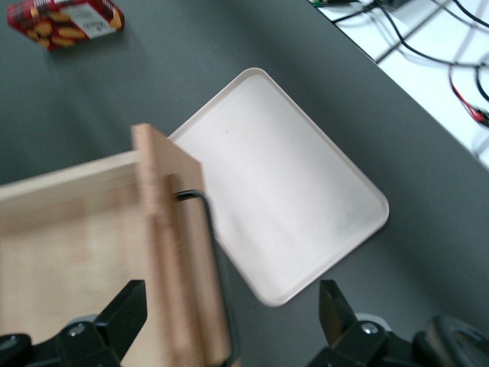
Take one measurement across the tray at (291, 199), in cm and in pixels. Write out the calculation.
Physical span ~ 39.3 cm
Edges: (206, 103), (335, 264)
Span in pixels = sqrt((335 - 206)**2 + (264 - 103)**2) = 206 px
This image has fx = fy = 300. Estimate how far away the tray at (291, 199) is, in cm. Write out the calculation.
Depth = focal length * physical span / span in pixels = 300 * 39.3 / 206 = 57.2 cm
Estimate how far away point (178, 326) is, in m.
0.24
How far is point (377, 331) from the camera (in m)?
0.09
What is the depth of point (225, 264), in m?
0.54
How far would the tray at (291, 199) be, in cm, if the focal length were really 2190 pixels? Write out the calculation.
Depth = focal length * physical span / span in pixels = 2190 * 39.3 / 206 = 417.8 cm
